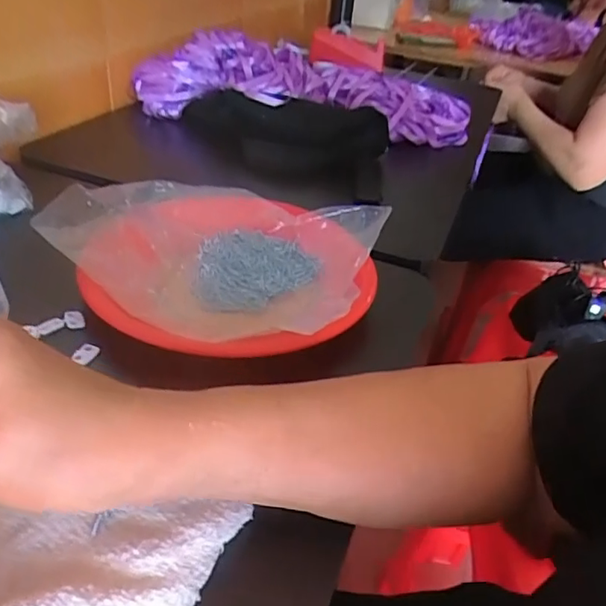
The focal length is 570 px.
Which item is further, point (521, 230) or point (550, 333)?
point (521, 230)

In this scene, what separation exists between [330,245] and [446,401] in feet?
0.797

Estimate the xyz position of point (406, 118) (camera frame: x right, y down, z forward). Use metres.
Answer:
(0.150, -0.268, 0.827)

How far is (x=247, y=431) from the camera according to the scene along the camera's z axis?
0.807 feet

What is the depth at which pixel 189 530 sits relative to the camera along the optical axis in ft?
0.862

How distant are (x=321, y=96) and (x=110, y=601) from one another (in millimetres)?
746

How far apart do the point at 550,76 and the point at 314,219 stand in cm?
128.3

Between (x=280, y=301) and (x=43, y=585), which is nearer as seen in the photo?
(x=43, y=585)

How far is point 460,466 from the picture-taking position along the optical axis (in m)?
0.285

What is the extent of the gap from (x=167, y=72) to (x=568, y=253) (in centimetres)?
86.3

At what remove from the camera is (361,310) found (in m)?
0.427

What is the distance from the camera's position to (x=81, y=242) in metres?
0.431

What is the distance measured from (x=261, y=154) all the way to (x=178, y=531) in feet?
1.623

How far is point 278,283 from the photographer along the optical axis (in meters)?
0.472

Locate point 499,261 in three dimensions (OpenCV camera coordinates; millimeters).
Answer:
(453, -96, 1313)

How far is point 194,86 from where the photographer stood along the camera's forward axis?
0.776 m

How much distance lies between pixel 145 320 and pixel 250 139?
331 mm

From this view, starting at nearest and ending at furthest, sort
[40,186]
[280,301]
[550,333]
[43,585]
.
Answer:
[43,585] → [280,301] → [40,186] → [550,333]

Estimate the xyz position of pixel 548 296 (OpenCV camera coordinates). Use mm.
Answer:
(413, -11, 960)

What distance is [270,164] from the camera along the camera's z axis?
0.677m

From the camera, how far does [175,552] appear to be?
0.831 ft

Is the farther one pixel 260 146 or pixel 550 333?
pixel 550 333

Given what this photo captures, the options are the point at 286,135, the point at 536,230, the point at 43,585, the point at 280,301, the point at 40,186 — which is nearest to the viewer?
the point at 43,585
